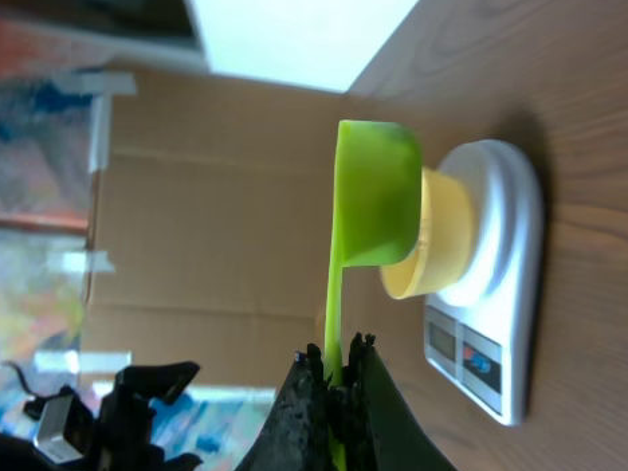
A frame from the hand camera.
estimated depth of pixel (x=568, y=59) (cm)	30.7
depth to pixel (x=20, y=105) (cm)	107.0
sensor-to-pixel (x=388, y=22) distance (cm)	72.4
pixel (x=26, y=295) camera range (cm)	109.1
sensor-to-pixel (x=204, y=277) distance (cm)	112.9
